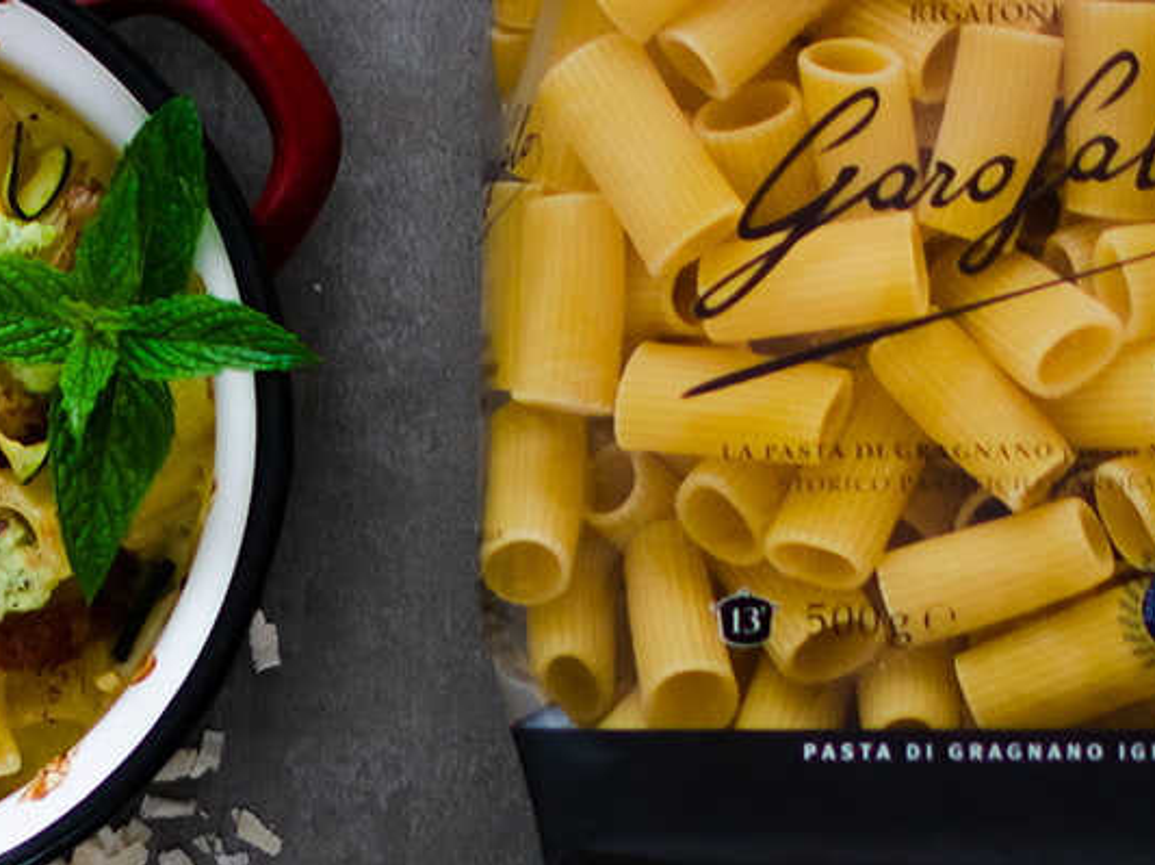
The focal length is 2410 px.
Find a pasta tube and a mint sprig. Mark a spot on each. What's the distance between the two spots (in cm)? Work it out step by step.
Pasta tube: pixel (993, 571), depth ≈ 41.5 cm
Mint sprig: pixel (109, 330), depth ≈ 40.7 cm
Difference across the image ≈ 15.7 cm
Depth difference = 41.5 - 40.7 = 0.8 cm
Straight-line distance = √(difference across the image² + depth difference²) = √(15.7² + 0.8²) = 15.7 cm
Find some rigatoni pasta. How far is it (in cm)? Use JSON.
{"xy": [640, 150], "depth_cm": 42.1}
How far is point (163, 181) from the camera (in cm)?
40.4
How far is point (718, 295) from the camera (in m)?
0.42
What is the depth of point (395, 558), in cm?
48.1
